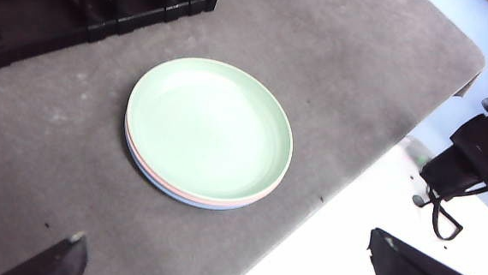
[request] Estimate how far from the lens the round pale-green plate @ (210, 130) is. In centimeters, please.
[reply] 49.0 cm.
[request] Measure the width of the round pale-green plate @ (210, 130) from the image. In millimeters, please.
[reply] 206 mm.
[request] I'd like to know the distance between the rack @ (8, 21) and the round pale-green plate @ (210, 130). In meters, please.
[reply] 0.278 m.
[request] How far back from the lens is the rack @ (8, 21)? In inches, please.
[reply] 18.8 in.
